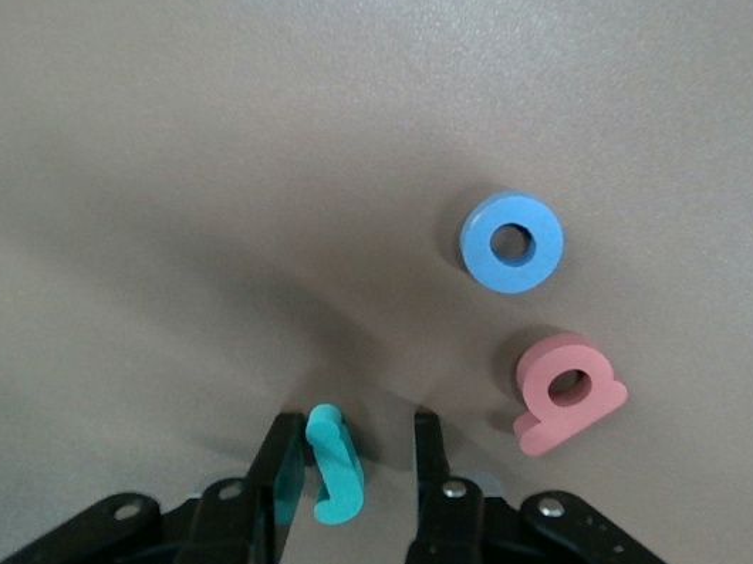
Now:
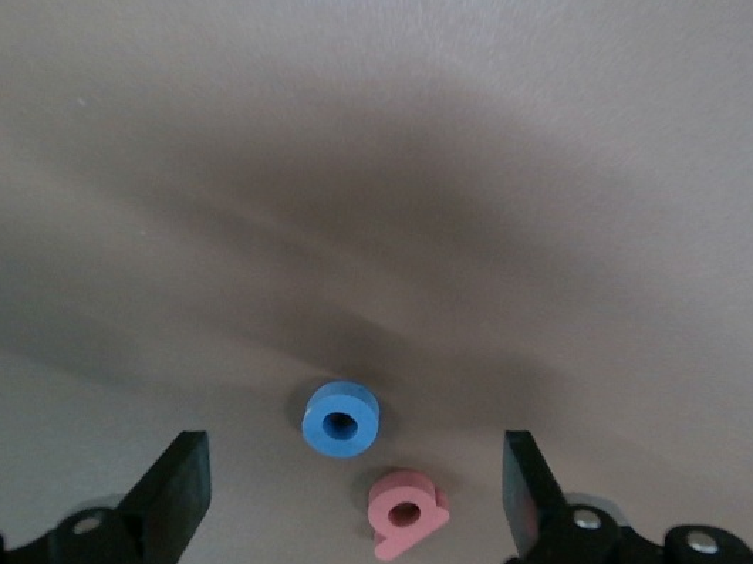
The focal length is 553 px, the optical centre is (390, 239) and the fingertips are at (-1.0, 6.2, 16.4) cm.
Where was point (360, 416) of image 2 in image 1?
[543, 232]
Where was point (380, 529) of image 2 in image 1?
[534, 408]
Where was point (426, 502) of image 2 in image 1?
[602, 371]
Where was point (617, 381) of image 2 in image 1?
out of view
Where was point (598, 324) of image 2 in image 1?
out of view
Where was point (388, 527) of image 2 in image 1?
[545, 406]
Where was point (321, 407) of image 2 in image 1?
[493, 212]
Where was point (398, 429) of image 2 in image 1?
[571, 274]
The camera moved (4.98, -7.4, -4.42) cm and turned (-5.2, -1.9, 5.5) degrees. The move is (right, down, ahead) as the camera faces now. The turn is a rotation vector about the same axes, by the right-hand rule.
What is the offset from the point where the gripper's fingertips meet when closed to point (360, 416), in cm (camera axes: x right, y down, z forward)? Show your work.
In image 1: (543, 232)
Lens distortion: small
Corrected for the turn = (543, 232) rotated by (5.2, 1.9, -5.5) degrees = (560, 166)
Parallax in y = 166 - 416 = -250 px
Pixels from centre = 166 - 239 = -73 px
Depth = (focal length × move down - pixels from centre × move ahead) / parallax = (553 × (-7.4) - (-73) × (-4.42)) / (-250) = (-4092.2 - 322.66) / (-250) = -4414.86 / (-250) = 17.7 cm
Right of the camera = (x - centre x) × depth / focal length = (360 - 390) × 17.7 / 553 = -1.0 cm
Down from the camera = (y - centre y) × depth / focal length = (416 - 239) × 17.7 / 553 = 5.7 cm
From the fingertips = (right, down, depth) - fingertips = (-1.0, 5.7, 17.7) - (-1.0, 6.2, 16.4) = (0.0, -0.5, 1.3) cm
Is that point where the fingertips would close? maybe
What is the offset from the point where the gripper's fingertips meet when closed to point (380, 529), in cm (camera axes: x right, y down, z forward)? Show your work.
In image 1: (534, 408)
Lens distortion: small
Corrected for the turn = (534, 408) rotated by (5.2, 1.9, -5.5) degrees = (563, 341)
Parallax in y = 341 - 529 = -188 px
Pixels from centre = 341 - 239 = 102 px
Depth = (focal length × move down - pixels from centre × move ahead) / parallax = (553 × (-7.4) - 102 × (-4.42)) / (-188) = (-4092.2 - (-450.84)) / (-188) = -3641.36 / (-188) = 19.4 cm
Right of the camera = (x - centre x) × depth / focal length = (380 - 390) × 19.4 / 553 = -0.4 cm
Down from the camera = (y - centre y) × depth / focal length = (529 - 239) × 19.4 / 553 = 10.2 cm
From the fingertips = (right, down, depth) - fingertips = (-0.4, 10.2, 19.4) - (-1.0, 6.2, 16.4) = (0.6, 4.0, 3.0) cm
Is that point where the fingertips would close? no
